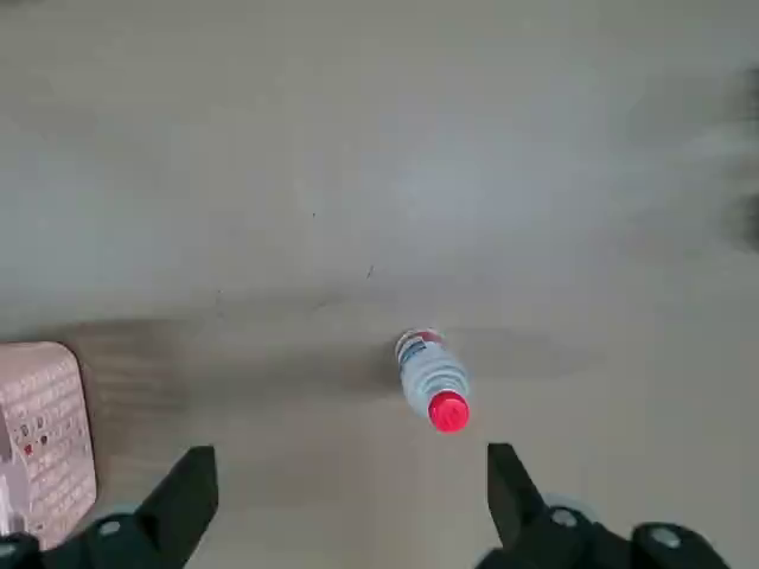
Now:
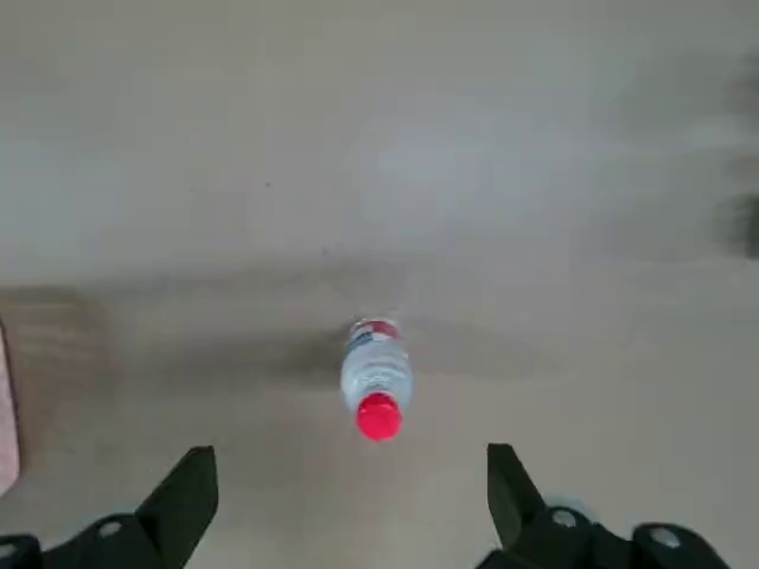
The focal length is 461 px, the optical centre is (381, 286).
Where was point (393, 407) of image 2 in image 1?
[460, 401]
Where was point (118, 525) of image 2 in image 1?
on the gripper
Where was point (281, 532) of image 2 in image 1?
[343, 539]
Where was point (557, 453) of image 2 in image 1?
[597, 445]
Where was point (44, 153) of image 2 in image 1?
[115, 200]
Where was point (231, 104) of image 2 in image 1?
[282, 146]
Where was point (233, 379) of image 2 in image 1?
[292, 395]
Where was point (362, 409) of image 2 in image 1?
[432, 406]
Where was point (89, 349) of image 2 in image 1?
[158, 375]
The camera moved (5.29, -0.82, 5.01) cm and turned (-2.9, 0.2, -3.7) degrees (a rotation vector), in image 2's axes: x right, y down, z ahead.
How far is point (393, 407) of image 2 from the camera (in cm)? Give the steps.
Match in image 1: (460, 401)
Lens distortion: small
With the camera's turn undone = (460, 401) rotated by (2.9, -0.2, 3.7) degrees = (451, 381)
Parallax in x = 451 - 393 = 58 px
Pixels from centre = 451 - 381 = 70 px
Depth = (focal length · move right - pixels from centre · move ahead) / parallax = (461 · 5.29 - 70 · 5.01) / 58 = (2438.69 - 350.7) / 58 = 2087.99 / 58 = 36.0 cm
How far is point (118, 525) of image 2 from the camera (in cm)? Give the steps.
Match in image 1: it moves with the camera, so can't triangulate
Depth by eye ≈ 9.9 cm
